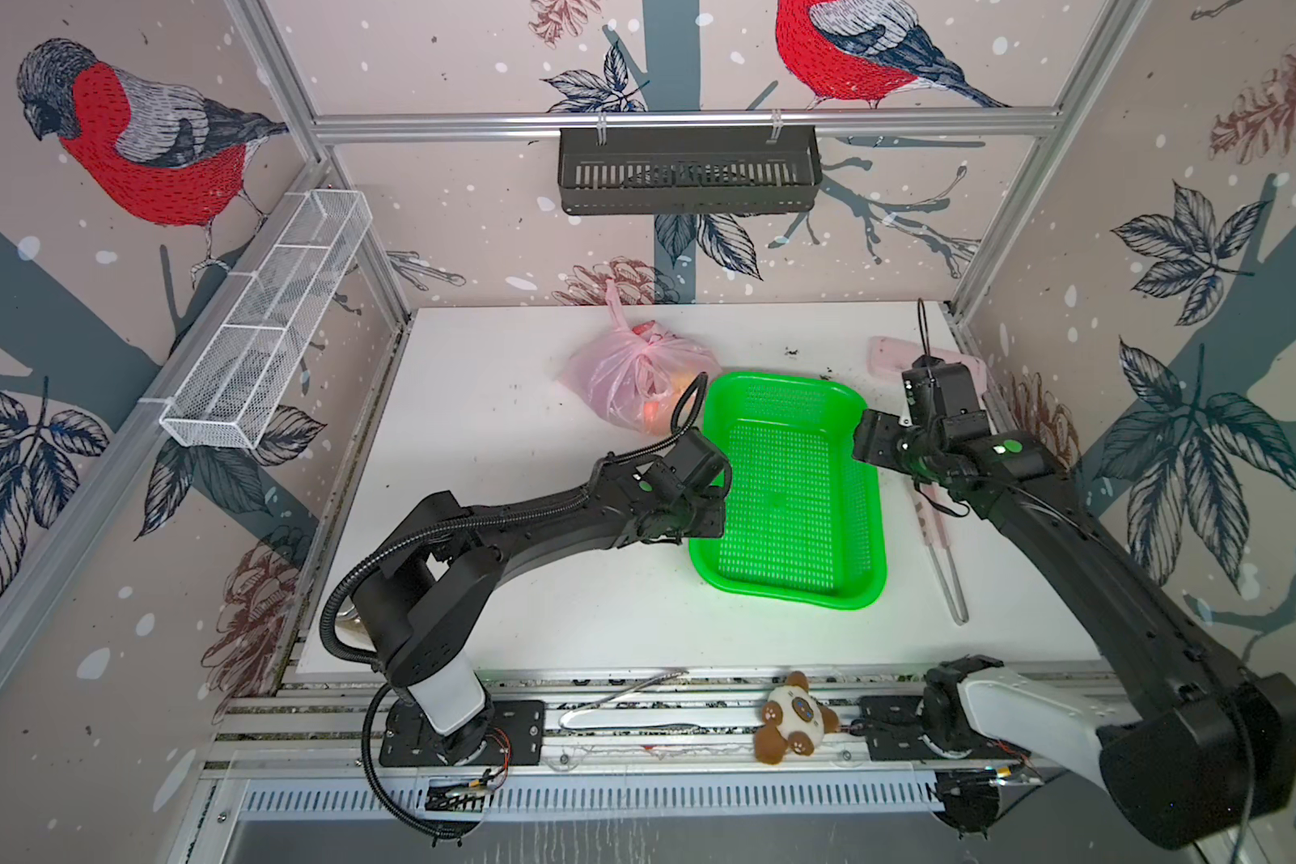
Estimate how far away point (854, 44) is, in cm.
90.3
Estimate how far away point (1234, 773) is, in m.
0.41
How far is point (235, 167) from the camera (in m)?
0.82
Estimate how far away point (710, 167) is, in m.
1.10
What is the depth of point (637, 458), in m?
0.69
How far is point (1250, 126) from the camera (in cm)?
65.1
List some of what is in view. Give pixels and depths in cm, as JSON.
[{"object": "black hanging wire basket", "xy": [602, 171], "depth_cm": 97.4}, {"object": "plush panda toy", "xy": [794, 718], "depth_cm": 72.9}]
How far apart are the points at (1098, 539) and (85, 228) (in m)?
0.99
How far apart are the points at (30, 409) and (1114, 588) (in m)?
0.94
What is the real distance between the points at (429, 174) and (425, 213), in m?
0.08
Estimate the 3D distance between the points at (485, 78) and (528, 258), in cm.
36.1
